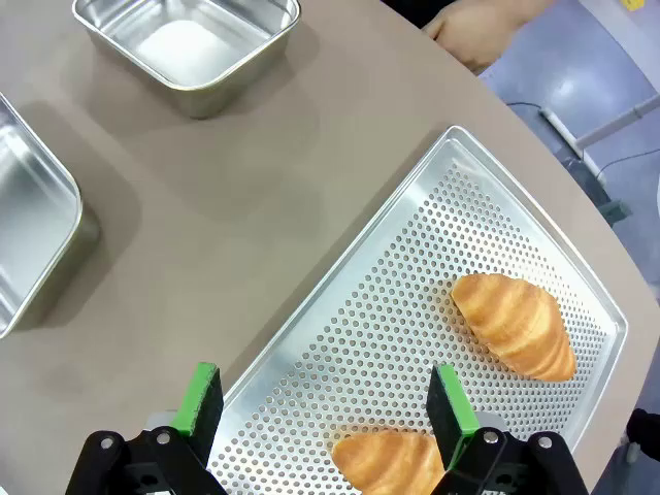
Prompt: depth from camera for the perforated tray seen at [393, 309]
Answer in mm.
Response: 273

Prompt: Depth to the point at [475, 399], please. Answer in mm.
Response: 274

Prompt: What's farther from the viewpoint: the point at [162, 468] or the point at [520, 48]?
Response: point at [520, 48]

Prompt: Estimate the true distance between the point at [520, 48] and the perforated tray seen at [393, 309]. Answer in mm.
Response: 1900

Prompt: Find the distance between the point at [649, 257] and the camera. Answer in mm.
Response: 1462

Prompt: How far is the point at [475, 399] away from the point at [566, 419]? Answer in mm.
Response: 123

